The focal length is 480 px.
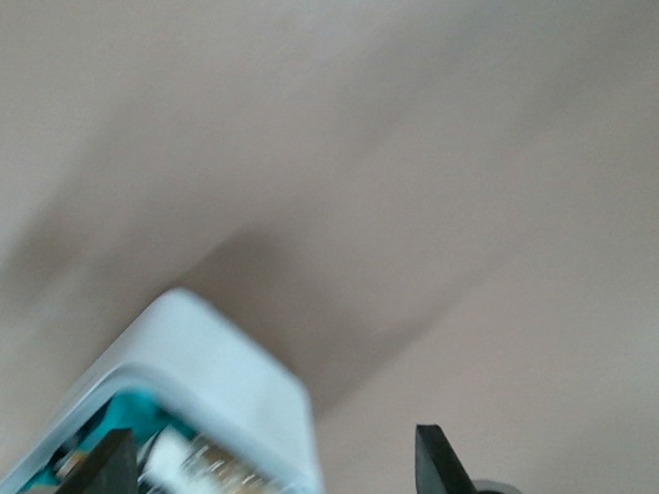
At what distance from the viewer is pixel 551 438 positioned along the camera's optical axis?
1.418 feet

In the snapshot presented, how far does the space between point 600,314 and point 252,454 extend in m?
0.30

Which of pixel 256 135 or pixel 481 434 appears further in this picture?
pixel 481 434

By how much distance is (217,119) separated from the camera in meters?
0.31

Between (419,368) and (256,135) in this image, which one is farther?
(419,368)

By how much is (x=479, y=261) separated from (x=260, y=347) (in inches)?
7.03

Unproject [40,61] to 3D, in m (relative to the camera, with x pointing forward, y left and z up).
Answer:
(0.289, 0.178, 0.114)

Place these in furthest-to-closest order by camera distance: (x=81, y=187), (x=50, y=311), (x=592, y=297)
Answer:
1. (x=592, y=297)
2. (x=50, y=311)
3. (x=81, y=187)

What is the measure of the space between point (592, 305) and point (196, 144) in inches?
12.83

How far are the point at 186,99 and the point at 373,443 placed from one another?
0.31 meters

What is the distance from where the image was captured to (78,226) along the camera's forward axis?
323 mm

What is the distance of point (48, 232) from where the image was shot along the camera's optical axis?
322mm

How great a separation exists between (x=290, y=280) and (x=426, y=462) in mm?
231

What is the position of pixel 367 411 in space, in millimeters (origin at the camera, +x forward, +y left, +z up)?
(400, -31, -137)

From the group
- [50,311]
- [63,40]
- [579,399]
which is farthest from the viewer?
[579,399]

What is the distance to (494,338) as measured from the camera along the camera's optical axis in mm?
390

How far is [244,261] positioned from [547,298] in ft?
0.78

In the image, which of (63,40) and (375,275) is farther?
(375,275)

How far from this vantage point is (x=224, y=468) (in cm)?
27.1

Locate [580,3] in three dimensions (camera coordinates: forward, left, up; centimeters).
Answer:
(31.4, -15.9, 15.4)

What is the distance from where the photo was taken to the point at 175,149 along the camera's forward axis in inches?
12.41

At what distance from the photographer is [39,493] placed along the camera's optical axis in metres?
0.22

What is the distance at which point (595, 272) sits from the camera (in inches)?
14.97
